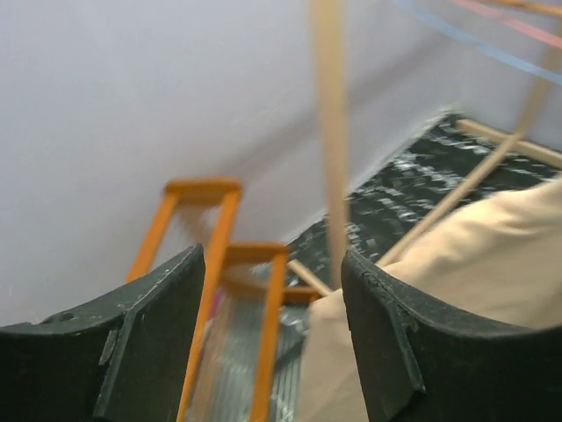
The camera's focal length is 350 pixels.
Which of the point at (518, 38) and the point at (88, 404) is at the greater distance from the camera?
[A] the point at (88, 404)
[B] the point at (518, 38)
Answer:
B
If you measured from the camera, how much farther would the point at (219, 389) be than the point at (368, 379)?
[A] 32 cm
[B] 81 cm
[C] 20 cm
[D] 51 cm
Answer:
A
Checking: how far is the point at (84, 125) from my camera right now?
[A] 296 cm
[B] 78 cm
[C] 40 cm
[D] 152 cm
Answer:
C
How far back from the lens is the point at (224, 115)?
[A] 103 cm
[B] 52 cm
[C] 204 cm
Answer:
B
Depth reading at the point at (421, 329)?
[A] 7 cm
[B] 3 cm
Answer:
A
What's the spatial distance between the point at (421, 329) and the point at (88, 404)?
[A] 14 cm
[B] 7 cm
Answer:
B
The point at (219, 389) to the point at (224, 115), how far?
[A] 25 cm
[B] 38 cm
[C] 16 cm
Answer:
B
